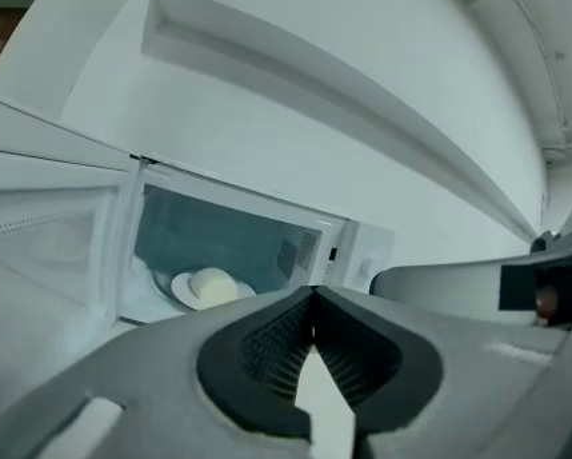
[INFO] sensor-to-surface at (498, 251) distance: 52.9 inches.
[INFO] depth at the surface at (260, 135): 23.1 inches.
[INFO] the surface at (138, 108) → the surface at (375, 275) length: 29.3 inches.
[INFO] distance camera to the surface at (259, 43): 18.6 inches.
